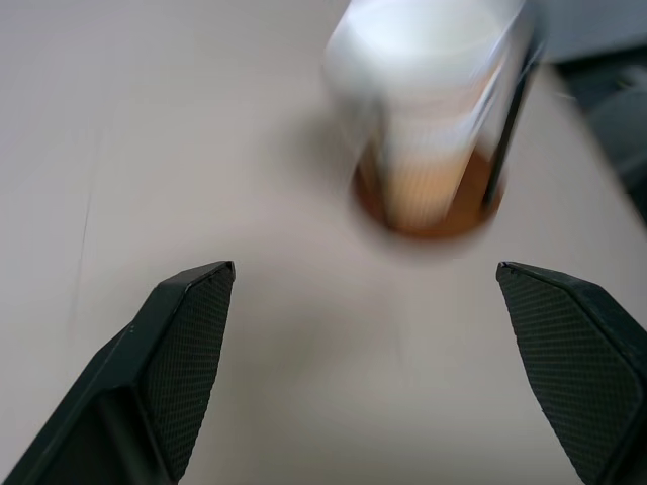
the surface at column 403, row 354 farther than the surface at column 179, row 328 by: 6.1 inches
line length the surface at column 403, row 354 to the surface at column 197, row 389: 6.5 inches
depth at the surface at column 442, row 119: 7.6 inches
